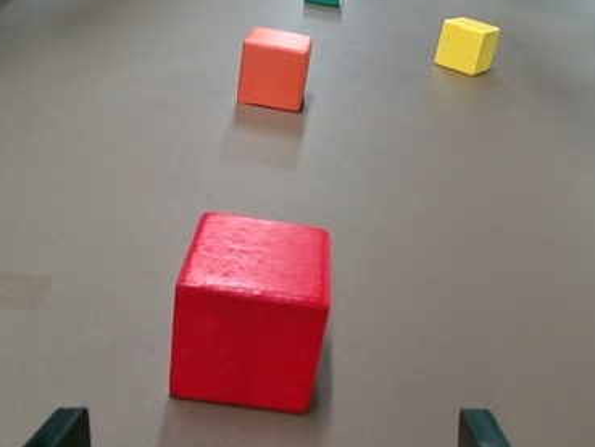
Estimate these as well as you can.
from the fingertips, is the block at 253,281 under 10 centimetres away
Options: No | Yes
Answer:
Yes
